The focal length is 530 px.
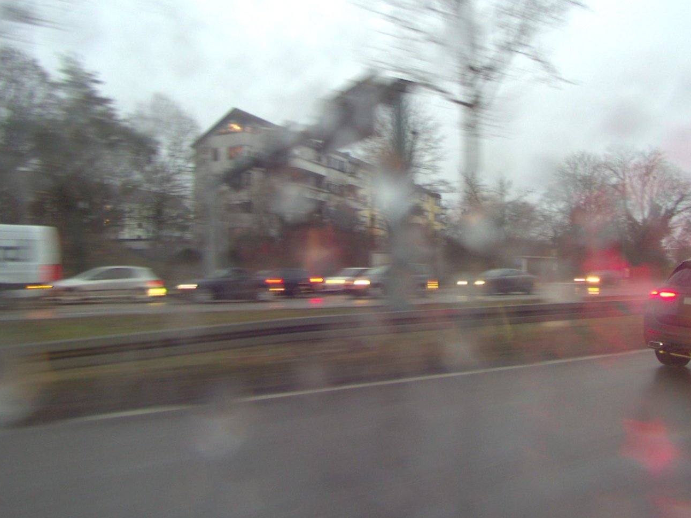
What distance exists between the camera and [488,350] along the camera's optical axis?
7.89 m

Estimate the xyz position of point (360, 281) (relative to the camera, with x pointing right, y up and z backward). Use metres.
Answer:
(0.67, -0.96, -23.22)

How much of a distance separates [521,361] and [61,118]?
36551 millimetres

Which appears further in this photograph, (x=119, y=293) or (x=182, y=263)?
(x=182, y=263)

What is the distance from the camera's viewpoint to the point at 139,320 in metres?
10.7

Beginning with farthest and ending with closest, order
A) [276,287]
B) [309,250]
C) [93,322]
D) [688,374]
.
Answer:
1. [309,250]
2. [276,287]
3. [93,322]
4. [688,374]

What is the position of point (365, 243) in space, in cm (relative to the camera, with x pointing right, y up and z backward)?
(160, 119, -4182)

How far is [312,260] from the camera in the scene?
41.7 metres

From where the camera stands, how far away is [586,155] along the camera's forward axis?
64355 millimetres

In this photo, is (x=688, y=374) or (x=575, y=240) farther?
(x=575, y=240)

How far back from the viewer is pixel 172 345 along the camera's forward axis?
6278 mm

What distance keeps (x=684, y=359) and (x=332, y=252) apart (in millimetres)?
37721

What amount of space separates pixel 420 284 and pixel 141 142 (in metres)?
20.7

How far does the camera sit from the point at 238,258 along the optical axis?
46461 mm

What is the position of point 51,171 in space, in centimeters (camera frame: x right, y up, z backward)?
(-1919, 548, -3501)

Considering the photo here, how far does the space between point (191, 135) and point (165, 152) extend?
3536mm

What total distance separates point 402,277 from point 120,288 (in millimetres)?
13012

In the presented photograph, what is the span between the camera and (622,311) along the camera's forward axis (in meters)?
6.53

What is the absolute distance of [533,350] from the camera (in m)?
8.08

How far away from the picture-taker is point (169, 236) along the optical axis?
5429cm

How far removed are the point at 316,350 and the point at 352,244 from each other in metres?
34.1

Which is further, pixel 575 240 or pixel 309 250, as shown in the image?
pixel 575 240

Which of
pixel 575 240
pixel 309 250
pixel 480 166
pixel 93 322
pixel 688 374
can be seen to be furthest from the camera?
pixel 575 240
